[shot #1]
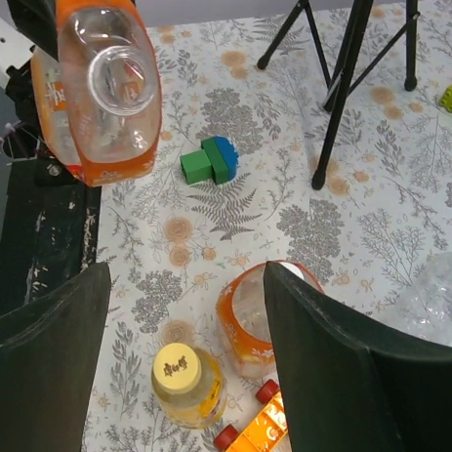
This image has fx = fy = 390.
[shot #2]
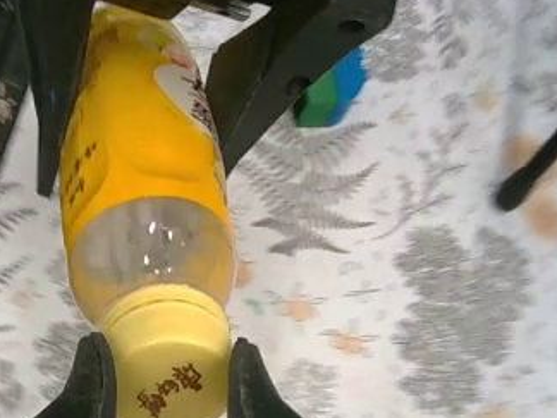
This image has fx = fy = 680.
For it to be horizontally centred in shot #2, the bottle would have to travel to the right.
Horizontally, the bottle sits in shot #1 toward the left.
